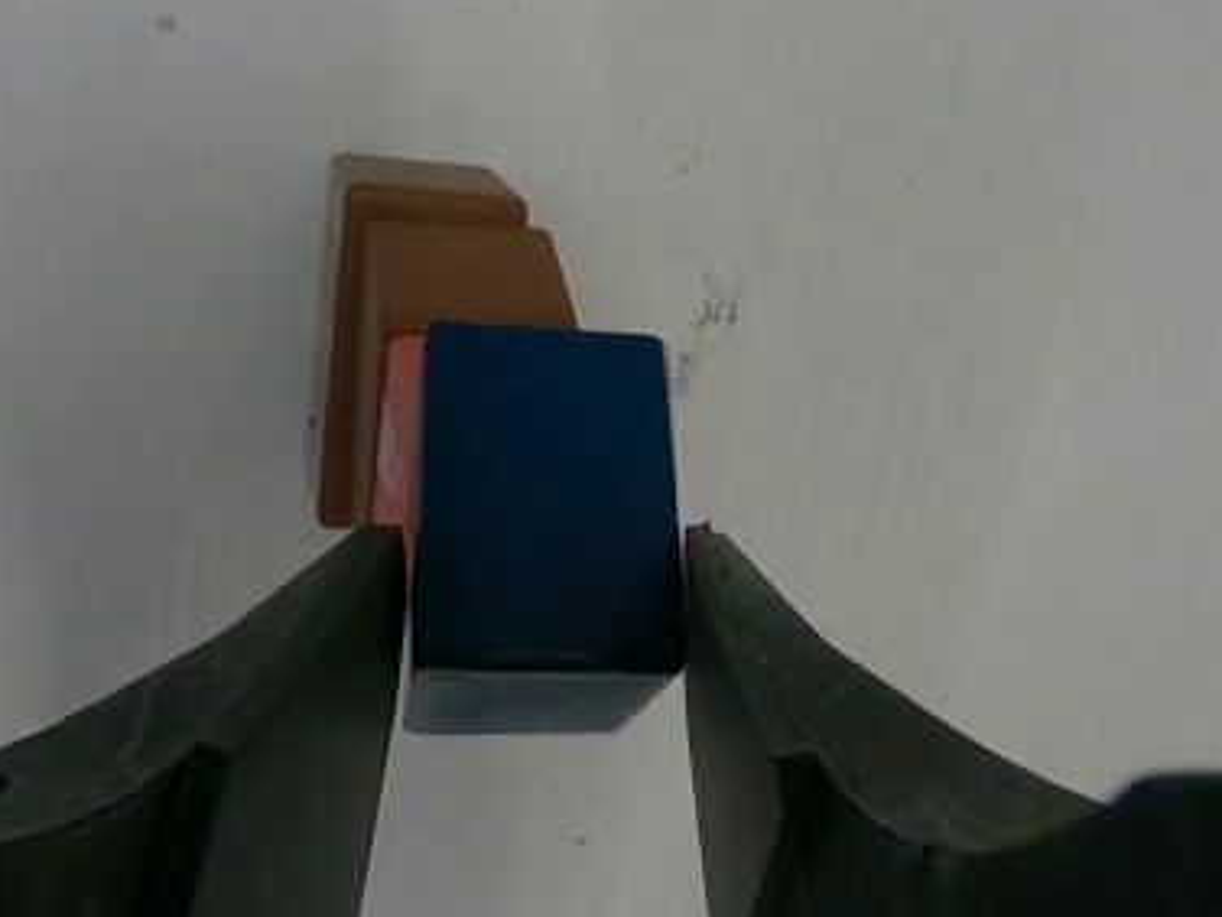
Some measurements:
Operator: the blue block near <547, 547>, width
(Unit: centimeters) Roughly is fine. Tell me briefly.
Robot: Around 3cm across.
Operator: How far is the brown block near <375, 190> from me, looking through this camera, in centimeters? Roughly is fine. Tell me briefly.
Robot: 20cm, roughly.
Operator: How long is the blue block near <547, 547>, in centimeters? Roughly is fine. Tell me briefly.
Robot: It measures roughly 5cm.
